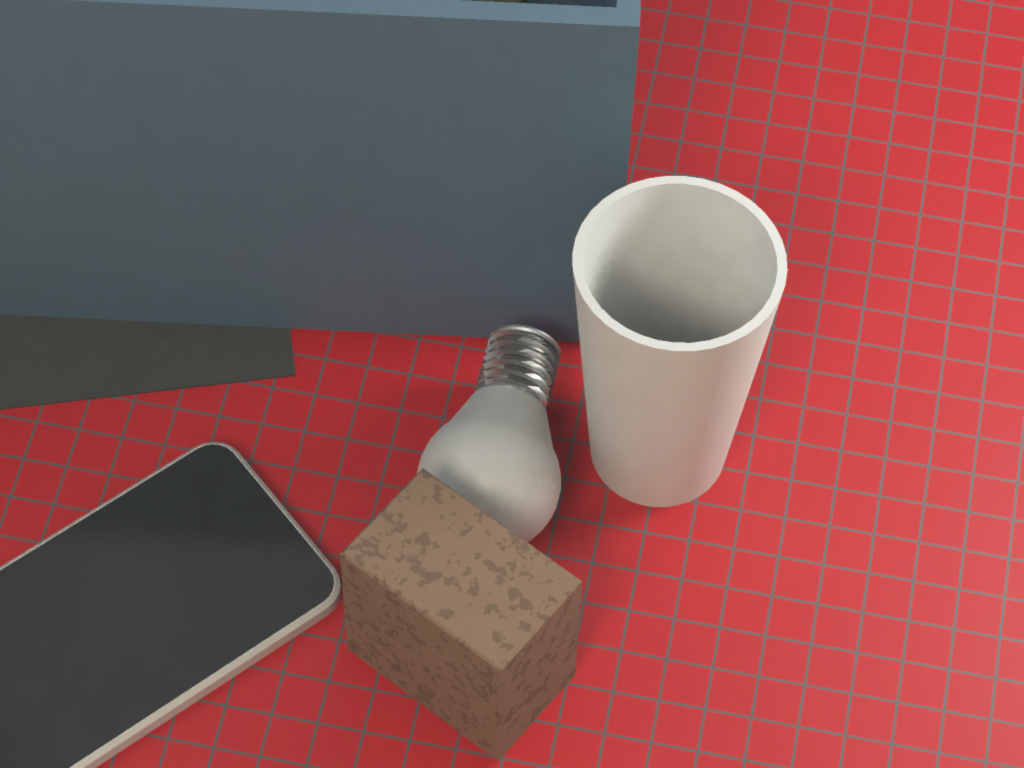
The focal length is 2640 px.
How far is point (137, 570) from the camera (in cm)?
86.6
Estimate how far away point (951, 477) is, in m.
0.900
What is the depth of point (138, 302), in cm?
91.9
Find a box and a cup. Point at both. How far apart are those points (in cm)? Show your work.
Box: at (460, 613), depth ≈ 79.5 cm
Cup: at (676, 292), depth ≈ 86.9 cm
Gap across the image ≈ 12.1 cm
Depth gap = 86.9 - 79.5 = 7.4 cm
Total distance = √(gap across the image² + depth gap²) = √(12.1² + 7.4²) = 14.2 cm
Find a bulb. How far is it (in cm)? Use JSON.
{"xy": [505, 434], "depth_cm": 85.2}
